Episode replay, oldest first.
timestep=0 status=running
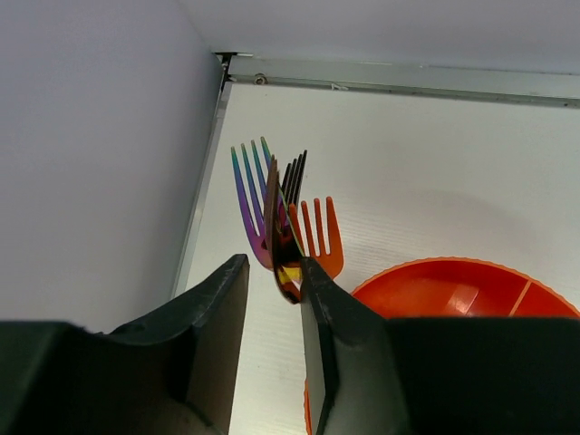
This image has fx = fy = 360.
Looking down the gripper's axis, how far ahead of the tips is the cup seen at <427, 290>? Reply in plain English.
Moving straight along its axis, the tool tip reaches the level of the cup seen at <427, 290> after 0.8 in.
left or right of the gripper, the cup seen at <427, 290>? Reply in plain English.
To reach the cup seen at <427, 290>, the hand has to go right.
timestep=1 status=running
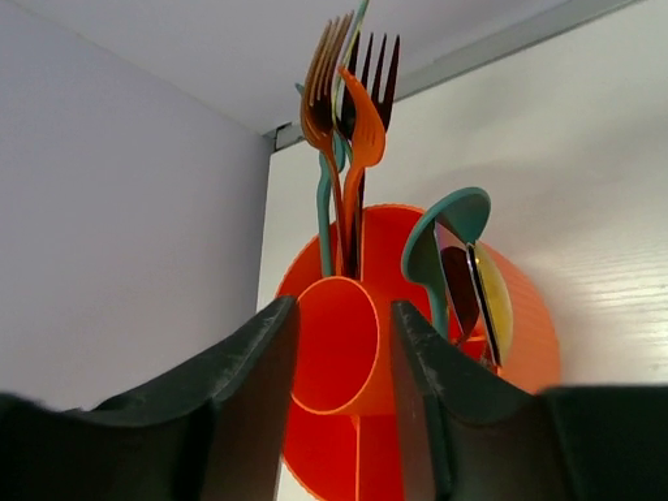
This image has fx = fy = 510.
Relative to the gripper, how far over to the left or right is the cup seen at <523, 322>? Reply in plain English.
Taken left-right from the claw, the cup seen at <523, 322> is located 3.0 in right.
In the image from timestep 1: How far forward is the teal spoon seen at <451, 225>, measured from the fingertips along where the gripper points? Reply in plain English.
Projected onto the approach axis, the distance from the fingertips to the teal spoon seen at <451, 225> comes to 1.7 in.
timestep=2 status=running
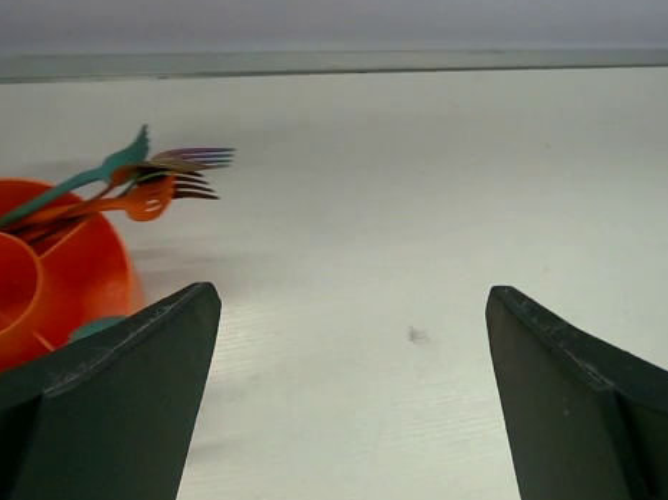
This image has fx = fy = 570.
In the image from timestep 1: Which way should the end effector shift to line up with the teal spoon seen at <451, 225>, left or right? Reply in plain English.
For alignment with the teal spoon seen at <451, 225>, the direction of travel is right.
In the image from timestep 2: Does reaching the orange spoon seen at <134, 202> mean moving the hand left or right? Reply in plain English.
Measured against the claw, the orange spoon seen at <134, 202> lies left.
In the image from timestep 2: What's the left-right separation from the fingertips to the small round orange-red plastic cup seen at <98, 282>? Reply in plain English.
The sideways correction needed to align the end effector with the small round orange-red plastic cup seen at <98, 282> is 6.8 in left.
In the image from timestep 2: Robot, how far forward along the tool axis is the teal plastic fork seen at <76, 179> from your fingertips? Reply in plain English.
The fingertips would draw level with the teal plastic fork seen at <76, 179> after a forward move of 6.0 in.
